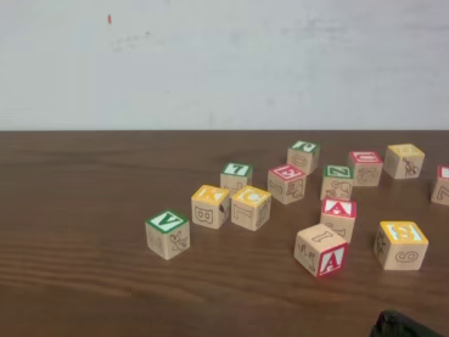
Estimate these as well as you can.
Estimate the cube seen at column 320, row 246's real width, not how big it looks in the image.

Close to 0.045 meters.

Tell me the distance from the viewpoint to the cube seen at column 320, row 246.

0.322 meters from the camera.

